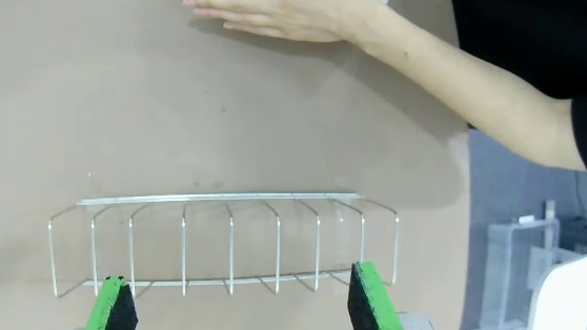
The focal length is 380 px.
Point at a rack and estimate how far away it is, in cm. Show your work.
Position in the image: (349, 203)
Edge pixels: (223, 193), (224, 287)
Apparent size = √((224 - 223)² + (287 - 193)²) = 94 px
Physical size ≈ 9.9 cm
Depth = focal length × physical size / apparent size = 380 × 9.9 / 94 = 40.0 cm
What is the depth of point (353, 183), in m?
0.412
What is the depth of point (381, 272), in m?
0.423
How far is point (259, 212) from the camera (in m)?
0.399
